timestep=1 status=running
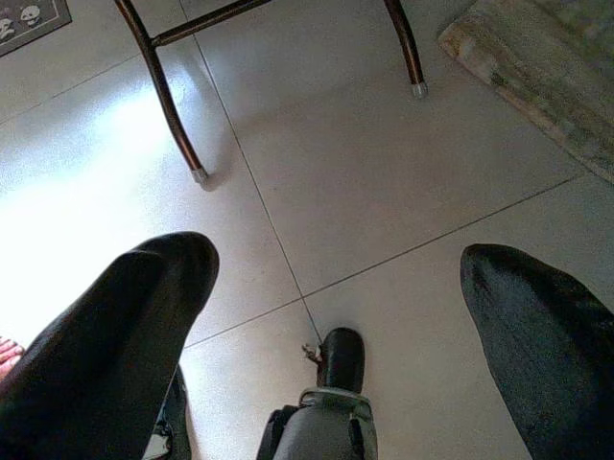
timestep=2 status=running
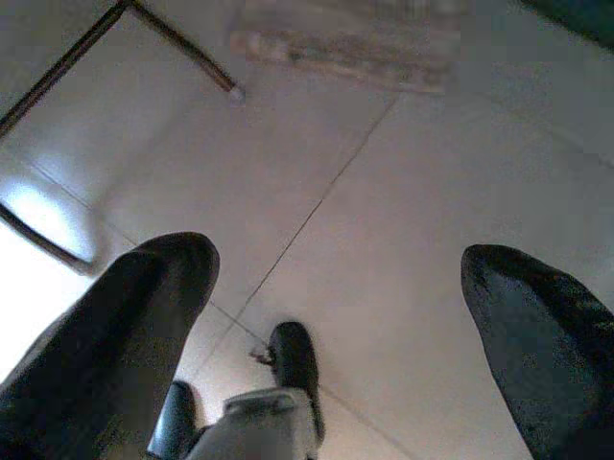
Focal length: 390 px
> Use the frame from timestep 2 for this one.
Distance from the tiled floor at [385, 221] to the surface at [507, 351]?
About 60.3 cm.
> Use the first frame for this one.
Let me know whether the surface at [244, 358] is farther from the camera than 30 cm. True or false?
True.
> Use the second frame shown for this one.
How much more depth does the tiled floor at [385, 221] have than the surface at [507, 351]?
About 59.4 cm.
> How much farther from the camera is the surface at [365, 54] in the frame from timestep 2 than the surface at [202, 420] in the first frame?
9.6 cm.
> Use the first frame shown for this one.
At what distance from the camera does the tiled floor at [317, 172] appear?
About 66.4 cm.
